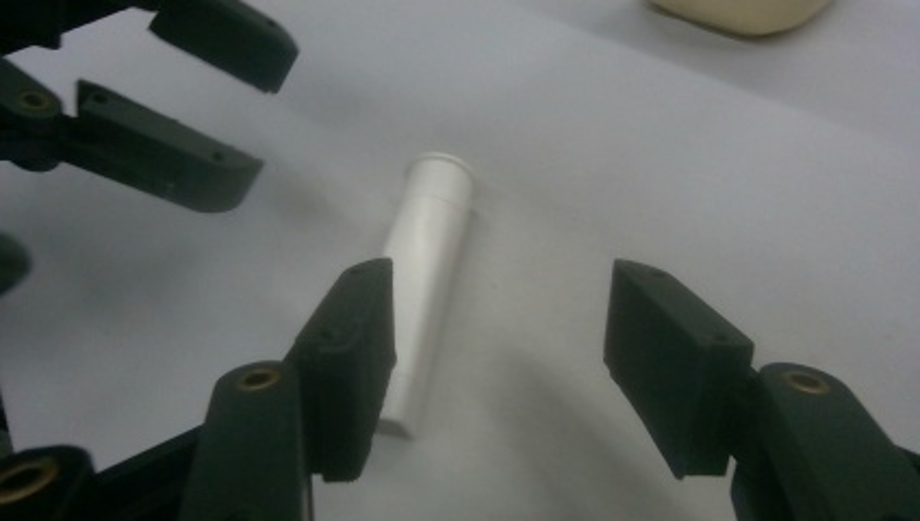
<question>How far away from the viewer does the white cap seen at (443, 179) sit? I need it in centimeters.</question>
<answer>around 15.8 centimeters</answer>
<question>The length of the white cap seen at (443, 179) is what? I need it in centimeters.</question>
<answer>around 2.3 centimeters</answer>
